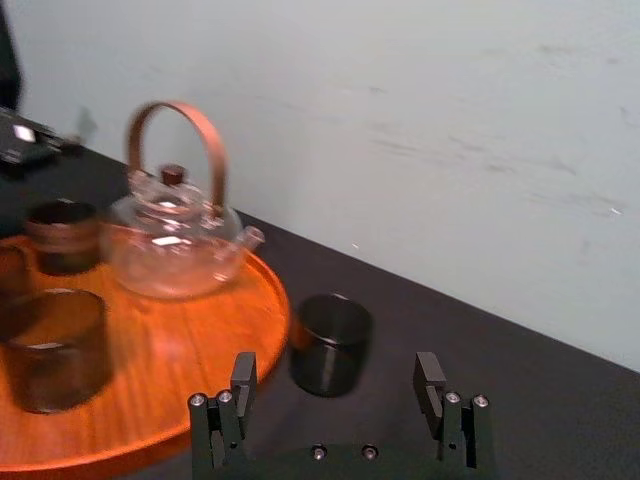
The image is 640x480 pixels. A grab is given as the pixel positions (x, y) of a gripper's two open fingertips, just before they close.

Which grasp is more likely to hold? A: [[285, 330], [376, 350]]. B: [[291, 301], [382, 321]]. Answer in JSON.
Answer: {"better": "A", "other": "misses"}

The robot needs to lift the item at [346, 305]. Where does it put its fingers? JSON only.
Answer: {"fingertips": [[278, 331], [381, 354]]}

